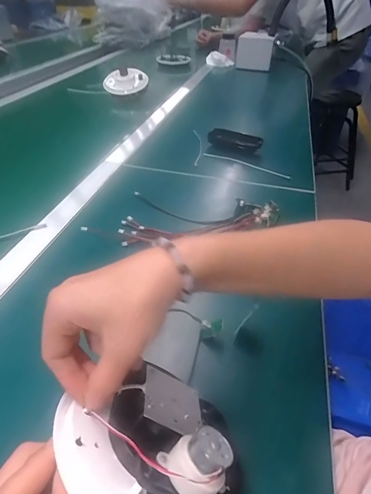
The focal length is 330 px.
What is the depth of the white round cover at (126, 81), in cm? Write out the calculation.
Edge pixels: (102, 85), (148, 78)
True span ≈ 13.1 cm
Span in pixels = √((148 - 102)² + (85 - 78)²) = 47 px
Depth = focal length × true span / span in pixels = 330 × 13.1 / 47 = 92.0 cm
